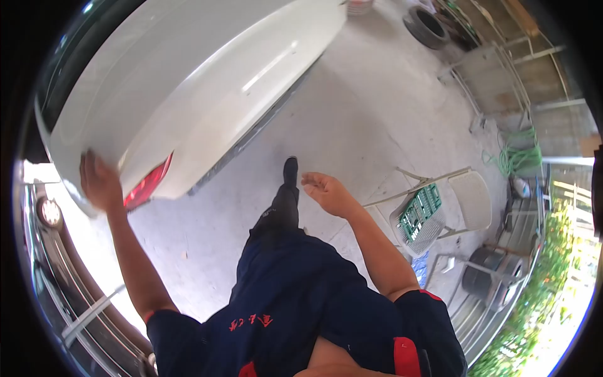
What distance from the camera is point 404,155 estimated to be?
1559mm

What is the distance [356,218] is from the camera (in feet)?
1.38

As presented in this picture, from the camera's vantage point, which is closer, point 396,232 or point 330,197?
point 330,197

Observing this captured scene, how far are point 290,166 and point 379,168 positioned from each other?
753 mm

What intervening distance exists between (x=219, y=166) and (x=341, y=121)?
1.04 metres

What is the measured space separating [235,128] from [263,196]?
0.85 meters

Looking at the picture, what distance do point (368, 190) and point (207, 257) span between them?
56.20 inches

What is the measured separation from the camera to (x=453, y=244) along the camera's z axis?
5.788ft

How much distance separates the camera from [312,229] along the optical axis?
1.39m

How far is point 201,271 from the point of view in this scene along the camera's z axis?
1302 millimetres

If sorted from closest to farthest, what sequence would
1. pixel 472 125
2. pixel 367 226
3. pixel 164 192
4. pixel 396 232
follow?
pixel 367 226, pixel 164 192, pixel 396 232, pixel 472 125

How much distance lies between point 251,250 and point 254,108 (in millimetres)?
459

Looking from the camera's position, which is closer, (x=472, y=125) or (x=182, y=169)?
(x=182, y=169)

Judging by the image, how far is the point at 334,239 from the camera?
4.811 feet

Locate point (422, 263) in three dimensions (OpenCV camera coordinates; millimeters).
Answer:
(1161, 735, 1717)

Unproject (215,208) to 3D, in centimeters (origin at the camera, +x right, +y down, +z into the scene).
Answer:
(-71.8, 10.4, 128.0)

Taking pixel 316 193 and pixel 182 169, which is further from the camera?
pixel 182 169

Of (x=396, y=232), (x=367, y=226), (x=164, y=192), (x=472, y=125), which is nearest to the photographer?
(x=367, y=226)

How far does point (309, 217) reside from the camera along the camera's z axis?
1358 mm

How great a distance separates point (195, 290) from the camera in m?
1.31

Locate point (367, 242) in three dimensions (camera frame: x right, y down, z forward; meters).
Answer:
(0.122, 0.111, 0.415)

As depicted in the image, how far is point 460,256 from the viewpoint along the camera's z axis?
72.15 inches

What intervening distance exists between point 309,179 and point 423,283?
6.655ft
